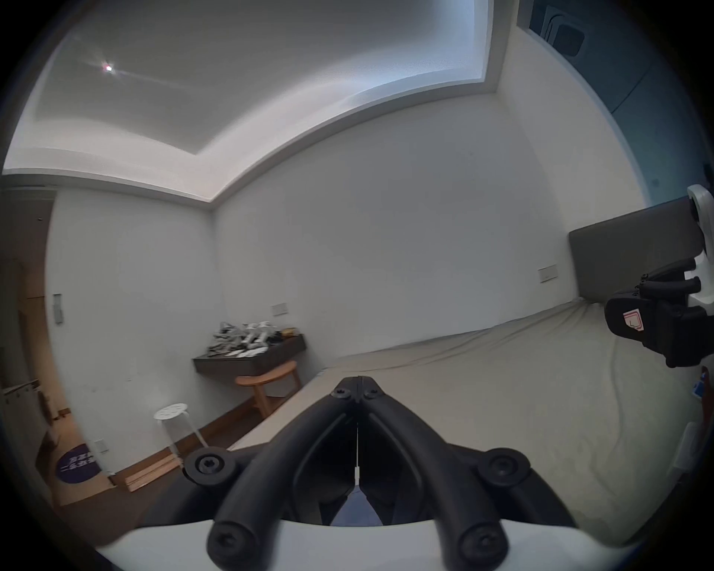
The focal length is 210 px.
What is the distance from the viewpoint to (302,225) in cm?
169.5

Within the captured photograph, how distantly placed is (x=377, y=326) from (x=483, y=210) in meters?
1.151

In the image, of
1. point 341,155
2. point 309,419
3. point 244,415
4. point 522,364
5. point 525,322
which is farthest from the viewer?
point 244,415

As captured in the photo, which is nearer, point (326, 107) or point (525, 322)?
point (525, 322)

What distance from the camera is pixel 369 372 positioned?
3.943 ft

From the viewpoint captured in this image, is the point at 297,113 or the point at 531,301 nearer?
the point at 531,301

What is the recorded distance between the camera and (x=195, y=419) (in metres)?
1.302

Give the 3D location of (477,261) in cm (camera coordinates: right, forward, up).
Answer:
(82.8, 129.9, 17.1)

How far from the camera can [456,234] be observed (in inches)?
52.45

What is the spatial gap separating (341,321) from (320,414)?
159.1cm

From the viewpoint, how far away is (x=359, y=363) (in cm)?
140.5

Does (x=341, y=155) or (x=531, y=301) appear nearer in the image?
(x=531, y=301)

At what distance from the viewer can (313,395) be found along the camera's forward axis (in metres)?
1.041

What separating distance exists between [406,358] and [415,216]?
968mm

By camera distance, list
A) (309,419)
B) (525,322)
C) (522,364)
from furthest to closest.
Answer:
(525,322) → (522,364) → (309,419)

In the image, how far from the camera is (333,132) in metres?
1.521

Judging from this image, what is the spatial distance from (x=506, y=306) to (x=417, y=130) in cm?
149.6

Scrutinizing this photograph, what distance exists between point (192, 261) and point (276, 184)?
3.877 feet

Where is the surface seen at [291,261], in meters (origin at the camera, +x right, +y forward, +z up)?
(-0.566, 1.750, 0.214)

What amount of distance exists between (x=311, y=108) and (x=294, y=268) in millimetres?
1489

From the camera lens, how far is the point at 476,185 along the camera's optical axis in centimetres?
125.6

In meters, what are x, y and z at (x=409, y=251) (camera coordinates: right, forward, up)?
(0.366, 1.447, 0.246)

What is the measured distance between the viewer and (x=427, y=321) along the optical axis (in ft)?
4.705
